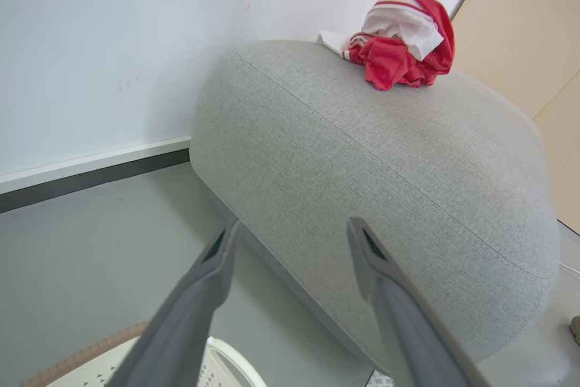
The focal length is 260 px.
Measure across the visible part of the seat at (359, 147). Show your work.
True size ~ 49.7 cm
Opposite edges: (262, 41), (523, 328)
Size in the image = sqrt((523 - 262)**2 + (328 - 41)**2) = 388 px
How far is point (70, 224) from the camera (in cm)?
46.3
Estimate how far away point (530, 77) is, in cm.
108.4
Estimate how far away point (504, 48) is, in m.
1.158
